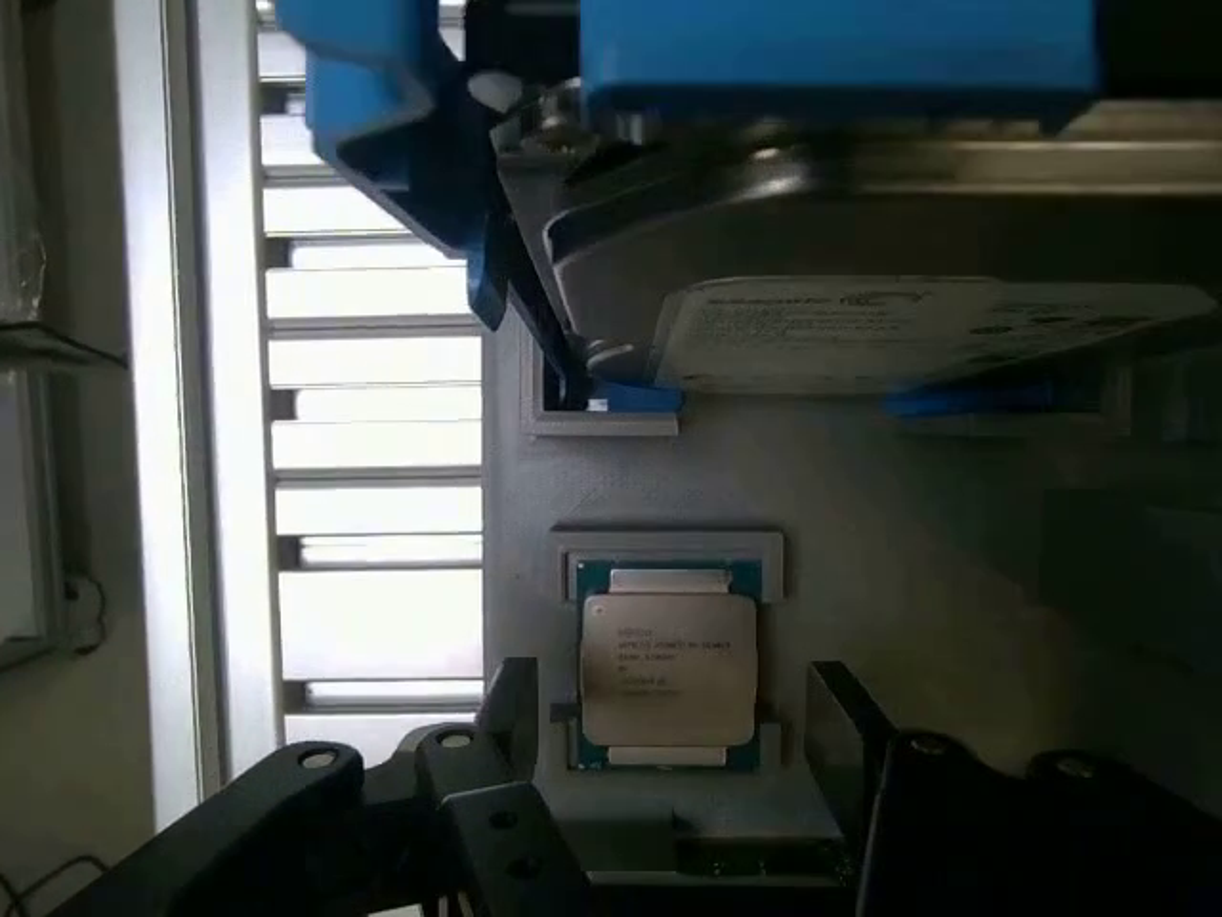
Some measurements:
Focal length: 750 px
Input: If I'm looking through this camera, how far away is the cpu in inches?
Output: The cpu sits about 7.1 inches away.
